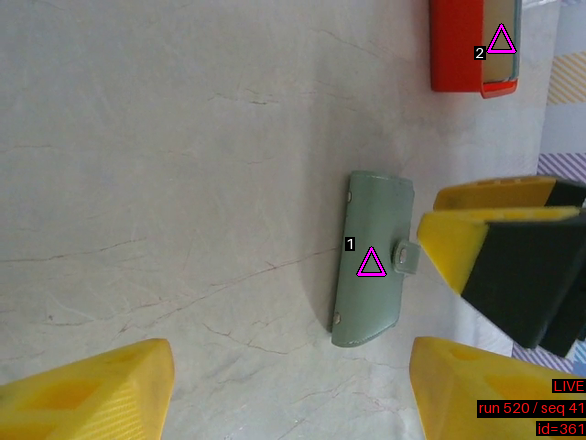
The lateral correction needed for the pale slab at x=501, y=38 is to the right.
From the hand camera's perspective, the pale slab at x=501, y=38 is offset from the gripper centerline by 7.9 cm up.
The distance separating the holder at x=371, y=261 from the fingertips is 13.2 cm.
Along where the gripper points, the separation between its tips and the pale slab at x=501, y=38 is 23.3 cm.
